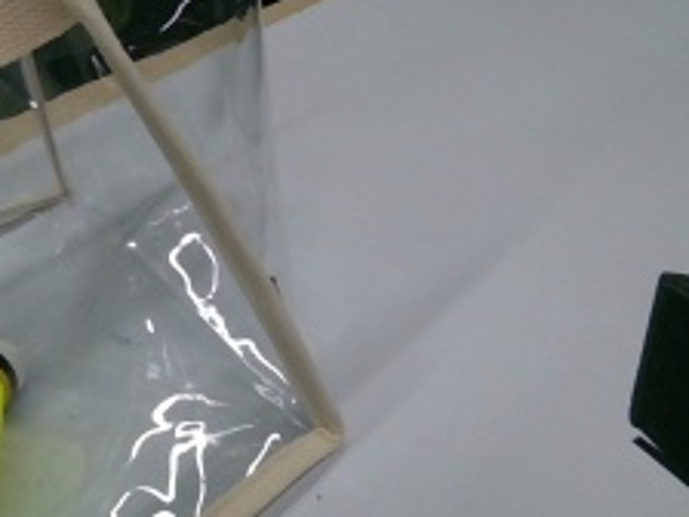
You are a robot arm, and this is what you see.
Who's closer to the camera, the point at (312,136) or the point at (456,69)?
the point at (312,136)
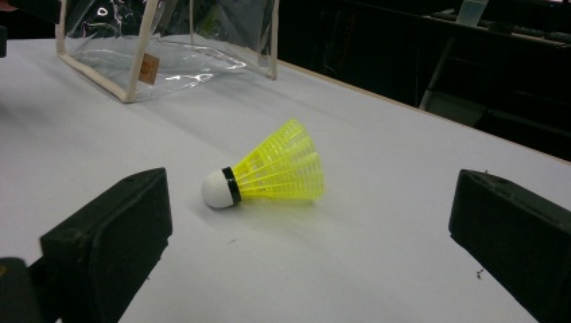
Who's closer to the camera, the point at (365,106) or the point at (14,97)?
the point at (14,97)
